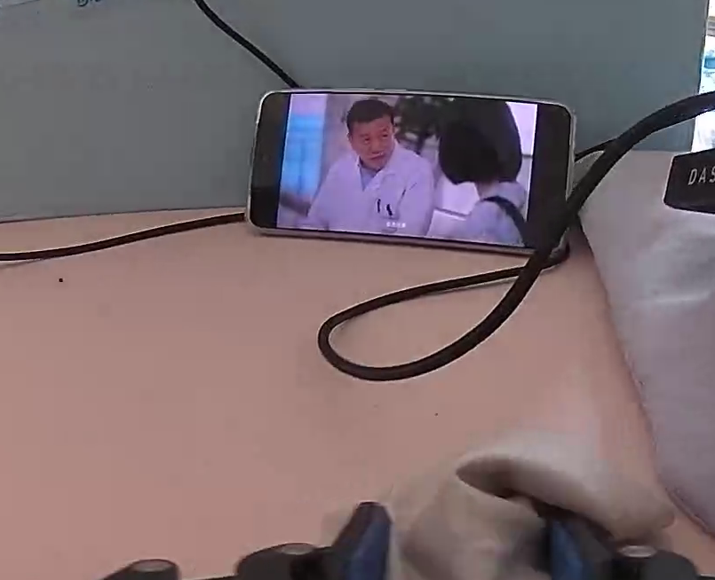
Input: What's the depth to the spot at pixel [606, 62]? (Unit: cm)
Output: Around 32.2 cm.
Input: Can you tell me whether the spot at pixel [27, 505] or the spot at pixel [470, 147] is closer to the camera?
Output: The spot at pixel [27, 505].
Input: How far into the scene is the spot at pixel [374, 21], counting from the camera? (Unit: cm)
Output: Around 32.6 cm.
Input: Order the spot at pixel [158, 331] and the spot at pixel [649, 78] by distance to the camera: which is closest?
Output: The spot at pixel [158, 331].
